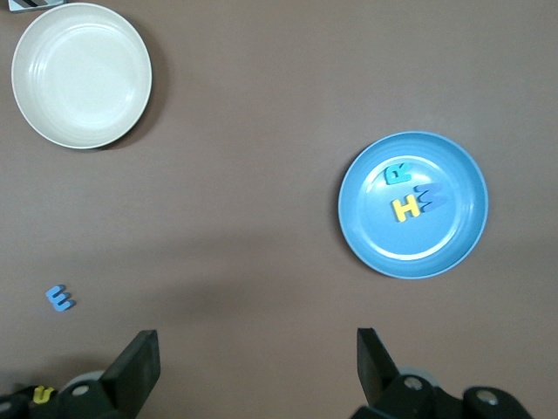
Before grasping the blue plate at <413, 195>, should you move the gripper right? Yes.
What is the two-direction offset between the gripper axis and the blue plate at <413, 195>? The sideways and vertical offset from the gripper's axis to the blue plate at <413, 195> is 7.8 in to the right and 1.8 in up.
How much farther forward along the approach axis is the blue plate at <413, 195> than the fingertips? Measured along the approach axis, the fingertips are short of the blue plate at <413, 195> by 12.1 in.
